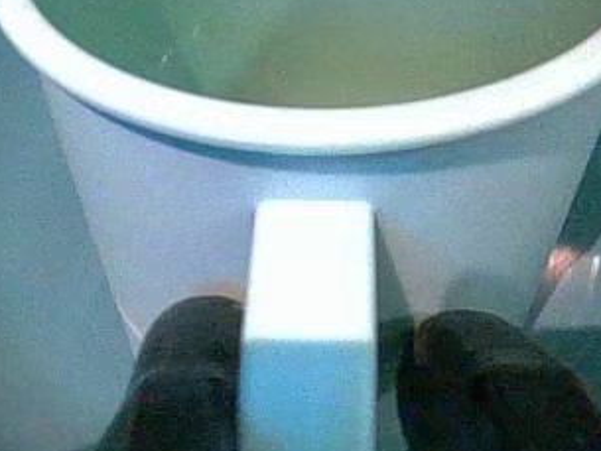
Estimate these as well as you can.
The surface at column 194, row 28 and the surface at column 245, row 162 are 7.2 centimeters apart.
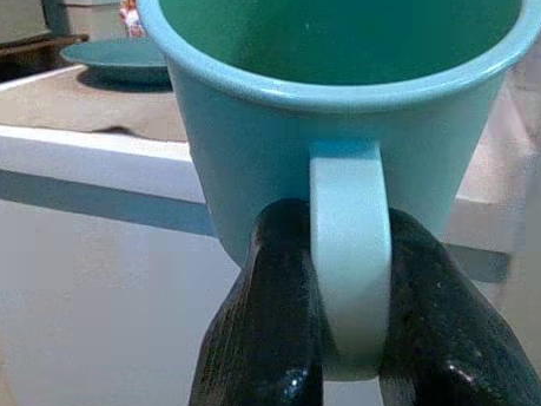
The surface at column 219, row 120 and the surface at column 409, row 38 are 7.5 centimeters apart.
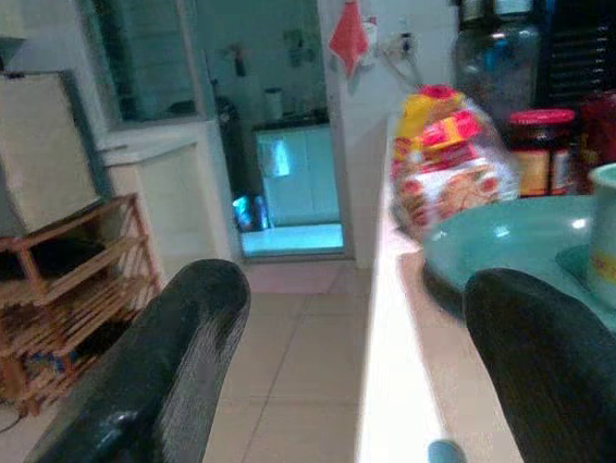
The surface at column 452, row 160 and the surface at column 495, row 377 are 34.4 centimeters apart.
